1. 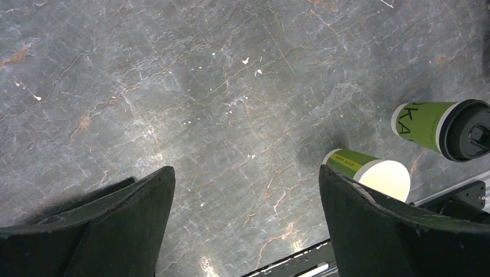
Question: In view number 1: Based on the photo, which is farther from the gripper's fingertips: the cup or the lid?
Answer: the lid

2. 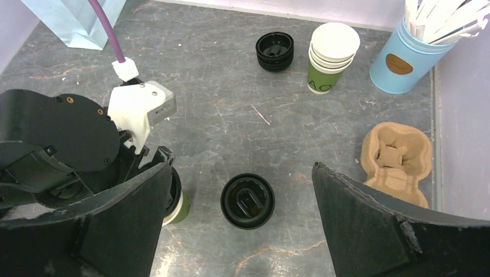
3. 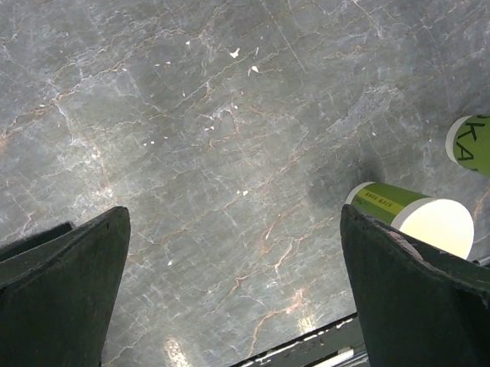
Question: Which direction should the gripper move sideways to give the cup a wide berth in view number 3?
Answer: left

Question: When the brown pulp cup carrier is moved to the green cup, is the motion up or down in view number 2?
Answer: up

